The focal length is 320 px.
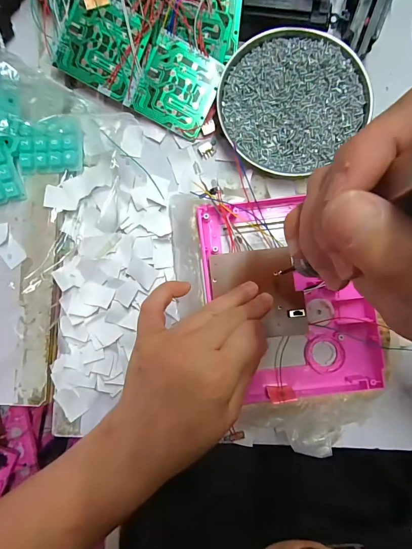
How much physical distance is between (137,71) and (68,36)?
0.065m

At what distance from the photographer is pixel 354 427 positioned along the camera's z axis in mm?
298

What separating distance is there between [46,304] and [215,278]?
6.20 inches

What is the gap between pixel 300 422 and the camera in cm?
26.3

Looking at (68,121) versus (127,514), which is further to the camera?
(68,121)

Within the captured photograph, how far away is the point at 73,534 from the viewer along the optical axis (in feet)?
0.645

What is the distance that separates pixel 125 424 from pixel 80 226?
183mm

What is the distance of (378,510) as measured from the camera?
295 mm

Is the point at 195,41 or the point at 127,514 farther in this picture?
the point at 195,41

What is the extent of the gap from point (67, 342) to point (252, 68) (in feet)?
1.008

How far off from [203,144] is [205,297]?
0.151m

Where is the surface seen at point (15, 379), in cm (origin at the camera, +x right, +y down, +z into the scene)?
(-17.0, 9.4, 28.8)

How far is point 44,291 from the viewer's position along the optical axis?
0.294m

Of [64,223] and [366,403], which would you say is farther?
[64,223]

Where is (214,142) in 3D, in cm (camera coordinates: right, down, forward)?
(0.8, -12.8, 31.1)

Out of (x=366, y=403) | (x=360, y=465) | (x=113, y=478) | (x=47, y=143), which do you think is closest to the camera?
(x=113, y=478)

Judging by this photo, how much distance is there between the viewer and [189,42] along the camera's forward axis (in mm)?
288

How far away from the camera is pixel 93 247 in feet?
0.994

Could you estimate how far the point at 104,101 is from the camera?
31.1cm

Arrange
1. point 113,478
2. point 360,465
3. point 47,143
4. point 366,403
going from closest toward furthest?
1. point 113,478
2. point 366,403
3. point 47,143
4. point 360,465

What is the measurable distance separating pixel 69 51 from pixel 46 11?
44 mm

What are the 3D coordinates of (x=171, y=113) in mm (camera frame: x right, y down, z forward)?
(-32, -151, 303)

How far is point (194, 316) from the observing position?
230mm
